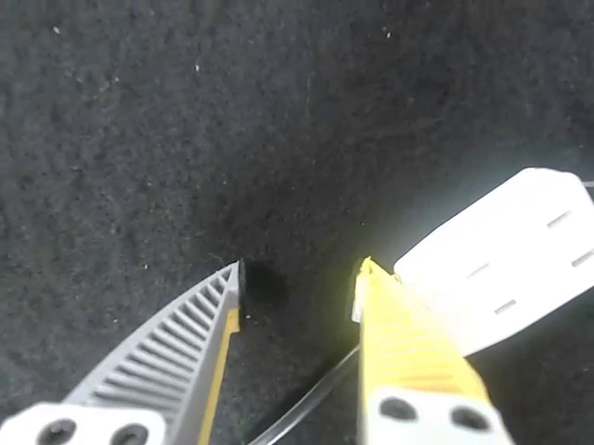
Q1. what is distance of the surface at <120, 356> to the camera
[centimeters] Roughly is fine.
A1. 9 cm.

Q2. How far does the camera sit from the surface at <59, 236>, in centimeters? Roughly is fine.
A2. 12 cm.

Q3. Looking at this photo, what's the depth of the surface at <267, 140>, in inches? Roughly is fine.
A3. 5 in.

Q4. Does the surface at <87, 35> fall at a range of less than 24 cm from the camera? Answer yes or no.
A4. Yes.

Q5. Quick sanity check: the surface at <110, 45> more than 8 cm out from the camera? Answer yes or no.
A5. Yes.

